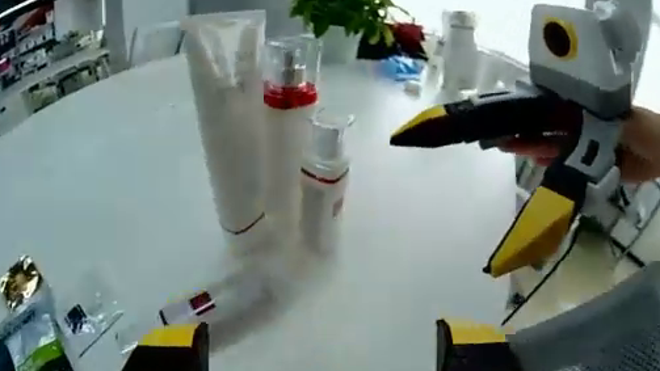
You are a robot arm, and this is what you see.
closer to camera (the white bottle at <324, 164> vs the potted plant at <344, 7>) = white bottle
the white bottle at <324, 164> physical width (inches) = 1.2
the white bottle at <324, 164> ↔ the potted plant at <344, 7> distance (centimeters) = 78.4
